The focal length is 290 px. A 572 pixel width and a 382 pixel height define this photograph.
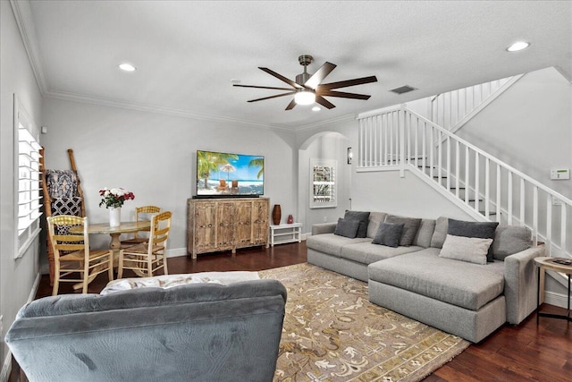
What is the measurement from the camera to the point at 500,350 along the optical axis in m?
2.40

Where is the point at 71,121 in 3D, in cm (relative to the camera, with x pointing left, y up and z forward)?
(329, 107, 454)

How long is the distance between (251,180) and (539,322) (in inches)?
191

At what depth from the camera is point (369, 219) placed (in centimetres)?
480

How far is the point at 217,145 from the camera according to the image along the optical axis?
19.6 feet

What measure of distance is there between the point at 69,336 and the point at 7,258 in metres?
1.72

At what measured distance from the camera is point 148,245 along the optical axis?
3902 millimetres

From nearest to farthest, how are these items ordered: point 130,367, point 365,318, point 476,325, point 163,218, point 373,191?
point 130,367 → point 476,325 → point 365,318 → point 163,218 → point 373,191

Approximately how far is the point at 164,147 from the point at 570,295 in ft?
19.7

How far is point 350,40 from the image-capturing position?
2.79m

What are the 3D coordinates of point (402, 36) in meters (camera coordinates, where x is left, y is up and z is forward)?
(-1.08, 1.43, 2.72)

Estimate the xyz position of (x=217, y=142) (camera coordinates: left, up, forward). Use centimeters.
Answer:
(138, 97, 595)

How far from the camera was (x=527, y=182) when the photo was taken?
13.3 feet

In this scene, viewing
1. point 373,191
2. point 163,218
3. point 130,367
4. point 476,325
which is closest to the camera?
point 130,367

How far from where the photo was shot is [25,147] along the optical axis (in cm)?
300

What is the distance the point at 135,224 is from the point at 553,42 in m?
5.23

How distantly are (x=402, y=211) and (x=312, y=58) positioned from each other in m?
2.92

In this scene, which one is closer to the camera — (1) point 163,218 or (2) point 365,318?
(2) point 365,318

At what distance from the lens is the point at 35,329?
0.99 m

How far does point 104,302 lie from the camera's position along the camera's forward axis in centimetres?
112

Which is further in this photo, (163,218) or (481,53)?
(163,218)

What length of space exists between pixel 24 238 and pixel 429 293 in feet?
13.0

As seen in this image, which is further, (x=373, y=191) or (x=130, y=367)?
(x=373, y=191)
